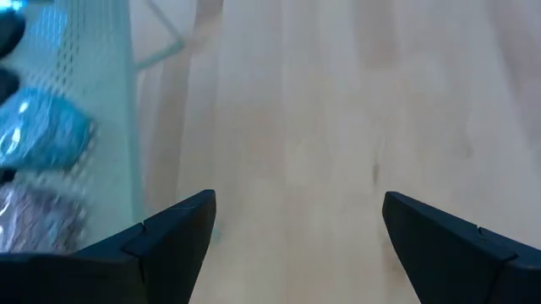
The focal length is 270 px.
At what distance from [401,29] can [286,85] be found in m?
0.155

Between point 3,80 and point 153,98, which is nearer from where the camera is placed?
point 3,80

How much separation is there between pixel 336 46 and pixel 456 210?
0.232m

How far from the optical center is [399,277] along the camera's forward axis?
0.831 ft

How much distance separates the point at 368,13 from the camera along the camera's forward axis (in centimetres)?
35.0

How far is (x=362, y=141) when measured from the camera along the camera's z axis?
0.302m

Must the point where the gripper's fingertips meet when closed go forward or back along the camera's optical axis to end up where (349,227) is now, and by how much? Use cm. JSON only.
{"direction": "forward", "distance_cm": 16.9}

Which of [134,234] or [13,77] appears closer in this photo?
[134,234]

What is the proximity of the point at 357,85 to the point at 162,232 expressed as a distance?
0.994ft

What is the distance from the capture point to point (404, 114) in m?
0.298

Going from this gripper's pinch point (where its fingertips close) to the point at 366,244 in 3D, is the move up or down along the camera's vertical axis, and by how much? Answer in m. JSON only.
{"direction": "down", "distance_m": 0.070}

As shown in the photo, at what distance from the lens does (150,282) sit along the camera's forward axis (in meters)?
0.063

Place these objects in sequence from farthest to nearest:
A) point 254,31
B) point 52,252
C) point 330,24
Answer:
1. point 254,31
2. point 330,24
3. point 52,252

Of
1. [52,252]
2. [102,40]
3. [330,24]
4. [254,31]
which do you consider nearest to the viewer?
[52,252]

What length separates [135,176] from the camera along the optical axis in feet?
0.682

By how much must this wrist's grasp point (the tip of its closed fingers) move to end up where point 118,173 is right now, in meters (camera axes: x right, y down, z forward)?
(-0.128, -0.005, 0.099)

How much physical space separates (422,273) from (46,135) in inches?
9.36

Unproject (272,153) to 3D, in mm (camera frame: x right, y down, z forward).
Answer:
(0, -2, 329)

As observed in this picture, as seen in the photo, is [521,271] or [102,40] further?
[102,40]

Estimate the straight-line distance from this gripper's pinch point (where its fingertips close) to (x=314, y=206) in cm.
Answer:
19.3

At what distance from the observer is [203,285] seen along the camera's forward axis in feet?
0.999

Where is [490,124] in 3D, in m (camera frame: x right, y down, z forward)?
(0.218, -0.030, 0.270)

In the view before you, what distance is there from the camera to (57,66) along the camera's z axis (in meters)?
0.273

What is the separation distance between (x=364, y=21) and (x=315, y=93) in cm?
11.6

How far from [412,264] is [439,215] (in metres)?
0.019

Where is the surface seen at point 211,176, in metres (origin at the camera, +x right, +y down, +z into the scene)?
(-0.077, 0.028, 0.343)

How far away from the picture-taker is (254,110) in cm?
35.5
